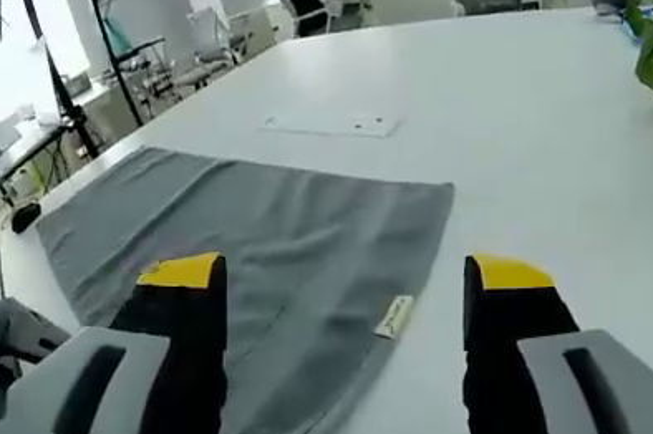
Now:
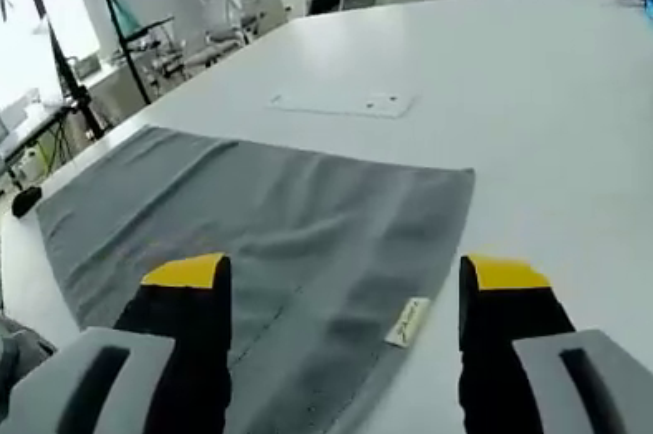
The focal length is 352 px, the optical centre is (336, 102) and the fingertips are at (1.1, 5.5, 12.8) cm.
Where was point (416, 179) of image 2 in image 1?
[401, 194]
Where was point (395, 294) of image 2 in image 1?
[383, 292]
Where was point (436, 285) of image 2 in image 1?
[419, 285]
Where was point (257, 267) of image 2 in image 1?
[259, 273]
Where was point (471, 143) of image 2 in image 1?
[451, 159]
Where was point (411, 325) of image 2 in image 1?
[398, 319]
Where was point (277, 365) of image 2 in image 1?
[280, 359]
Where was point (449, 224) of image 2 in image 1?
[430, 232]
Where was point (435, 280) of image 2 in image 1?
[418, 281]
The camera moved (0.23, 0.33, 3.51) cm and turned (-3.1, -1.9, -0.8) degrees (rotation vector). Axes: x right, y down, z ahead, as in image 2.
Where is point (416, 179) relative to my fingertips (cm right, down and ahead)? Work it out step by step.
Match in image 1: (401, 194)
Lens distortion: small
Corrected for the turn = (401, 194) rotated by (3.1, 1.9, 0.8) degrees = (411, 175)
Disparity in x = 411 - 416 = -5 px, too small to triangulate
Estimated depth ~ 32.8 cm
Right of the camera ~ 7.8 cm
Down from the camera ~ 7.5 cm
From the fingertips = (right, down, depth) - fingertips = (7.8, 7.5, 32.8) - (1.1, 5.5, 12.8) = (6.7, 2.0, 20.0) cm
Between the fingers? no
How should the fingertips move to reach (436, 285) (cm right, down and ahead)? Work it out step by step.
Match in image 1: (419, 285)
Lens distortion: significant, but it mostly cancels in the depth
Corrected for the turn = (419, 285) rotated by (3.1, 1.9, 0.8) degrees = (427, 264)
Disparity in y = 264 - 285 = -21 px
Pixels from centre = 264 - 102 = 162 px
Depth = (focal length * move down - pixels from centre * move ahead) / disparity = (352 * 0.33 - 162 * 3.51) / (-21) = (116.16 - 568.62) / (-21) = -452.46 / (-21) = 21.5 cm
Right of the camera ~ 7.1 cm
Down from the camera ~ 12.8 cm
From the fingertips = (right, down, depth) - fingertips = (7.1, 12.8, 21.5) - (1.1, 5.5, 12.8) = (6.0, 7.3, 8.7) cm
Between the fingers? no
